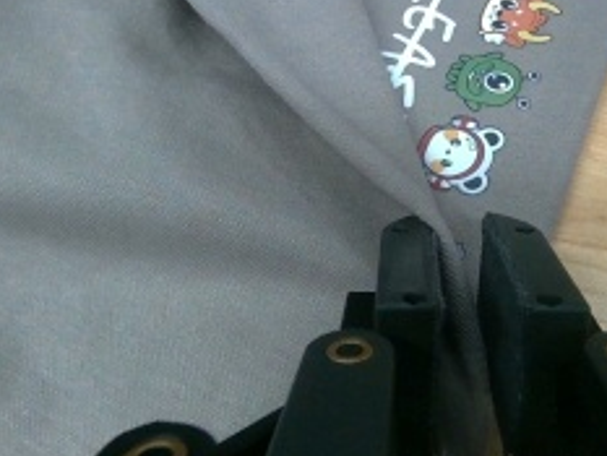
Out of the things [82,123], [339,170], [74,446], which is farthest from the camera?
[82,123]

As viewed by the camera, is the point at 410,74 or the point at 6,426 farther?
the point at 410,74

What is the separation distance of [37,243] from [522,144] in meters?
0.098

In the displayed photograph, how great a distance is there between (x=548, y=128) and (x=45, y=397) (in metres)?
0.106

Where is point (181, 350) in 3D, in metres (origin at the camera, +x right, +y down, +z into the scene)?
(-0.020, 0.021, 0.099)

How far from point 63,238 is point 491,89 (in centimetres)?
9.4

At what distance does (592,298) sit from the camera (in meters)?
0.104

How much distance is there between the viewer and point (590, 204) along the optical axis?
113 mm

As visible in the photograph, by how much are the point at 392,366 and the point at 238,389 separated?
1.34 inches

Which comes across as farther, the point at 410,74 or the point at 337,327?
the point at 410,74

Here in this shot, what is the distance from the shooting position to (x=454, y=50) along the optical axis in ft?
0.438

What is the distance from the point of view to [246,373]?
0.094 metres

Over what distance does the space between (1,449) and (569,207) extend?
0.363ft

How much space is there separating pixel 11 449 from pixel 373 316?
61mm

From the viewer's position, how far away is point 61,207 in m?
0.124

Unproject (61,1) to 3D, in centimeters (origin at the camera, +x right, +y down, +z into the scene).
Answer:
(-6.6, -6.3, 17.3)

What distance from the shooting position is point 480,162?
0.110 meters

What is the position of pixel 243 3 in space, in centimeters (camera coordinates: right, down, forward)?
(-1.5, -5.8, 15.1)

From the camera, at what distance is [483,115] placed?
0.119 meters

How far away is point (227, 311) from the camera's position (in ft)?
0.332

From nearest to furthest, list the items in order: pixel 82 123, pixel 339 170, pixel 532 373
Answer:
pixel 532 373 < pixel 339 170 < pixel 82 123

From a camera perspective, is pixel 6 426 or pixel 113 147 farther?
pixel 113 147

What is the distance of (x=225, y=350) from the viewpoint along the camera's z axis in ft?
0.320
